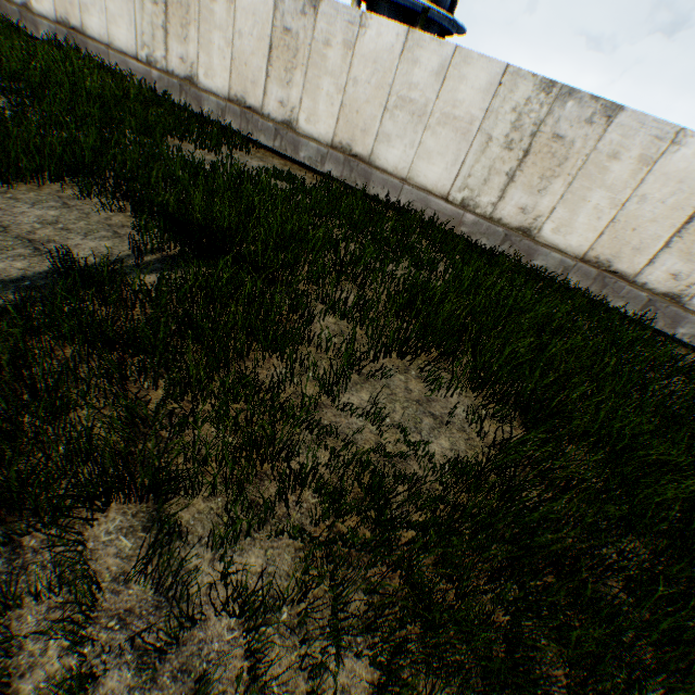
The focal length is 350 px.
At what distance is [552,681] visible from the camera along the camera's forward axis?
7.79 ft

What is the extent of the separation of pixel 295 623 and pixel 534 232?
375 inches

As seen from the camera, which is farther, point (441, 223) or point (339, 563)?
point (441, 223)

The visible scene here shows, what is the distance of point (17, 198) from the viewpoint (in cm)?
486

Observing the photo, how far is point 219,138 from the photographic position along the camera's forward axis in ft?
33.2

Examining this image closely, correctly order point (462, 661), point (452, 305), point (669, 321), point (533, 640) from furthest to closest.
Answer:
point (669, 321)
point (452, 305)
point (533, 640)
point (462, 661)

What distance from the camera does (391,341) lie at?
4.41m

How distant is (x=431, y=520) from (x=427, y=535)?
0.61 feet

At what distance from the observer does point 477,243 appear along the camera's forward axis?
360 inches

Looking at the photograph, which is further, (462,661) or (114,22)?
(114,22)

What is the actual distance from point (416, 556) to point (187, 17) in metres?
14.2

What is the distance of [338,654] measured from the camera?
204 centimetres

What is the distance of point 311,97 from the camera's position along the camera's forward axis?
376 inches

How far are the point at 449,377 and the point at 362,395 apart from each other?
145 centimetres

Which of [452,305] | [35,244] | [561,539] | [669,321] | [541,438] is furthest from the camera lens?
[669,321]

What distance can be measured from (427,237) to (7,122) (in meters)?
8.44

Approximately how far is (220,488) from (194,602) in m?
0.84

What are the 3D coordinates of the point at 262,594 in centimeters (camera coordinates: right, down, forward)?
(-49, 143, 201)

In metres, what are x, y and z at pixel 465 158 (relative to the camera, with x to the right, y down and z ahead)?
(2.95, -4.74, 8.69)

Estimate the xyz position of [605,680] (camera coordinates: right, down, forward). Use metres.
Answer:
(1.68, 2.17, 2.27)

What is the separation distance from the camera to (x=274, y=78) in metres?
9.73

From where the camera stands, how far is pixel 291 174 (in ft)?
31.2

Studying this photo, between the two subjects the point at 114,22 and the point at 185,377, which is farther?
the point at 114,22
